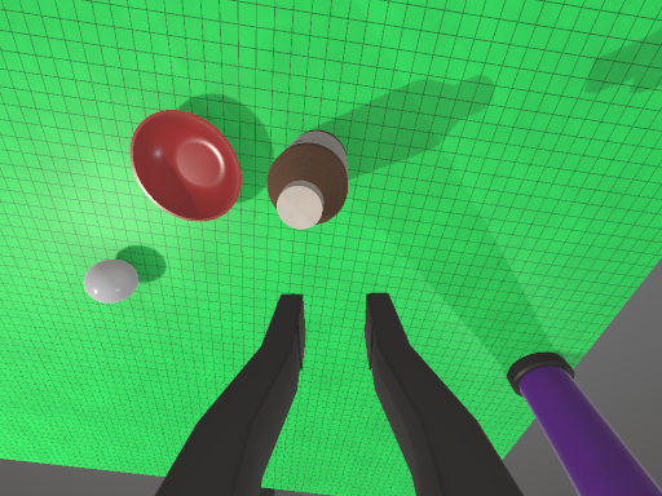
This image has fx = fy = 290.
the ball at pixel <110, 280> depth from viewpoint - 35.3 centimetres
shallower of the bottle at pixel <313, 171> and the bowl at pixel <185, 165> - The bottle
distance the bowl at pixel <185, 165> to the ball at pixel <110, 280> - 17.2 centimetres
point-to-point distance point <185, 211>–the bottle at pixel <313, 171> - 20.2 centimetres
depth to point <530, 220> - 34.5 centimetres
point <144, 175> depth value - 31.2 centimetres
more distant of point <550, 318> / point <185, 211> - Point <550, 318>
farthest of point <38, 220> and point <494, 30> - Point <38, 220>
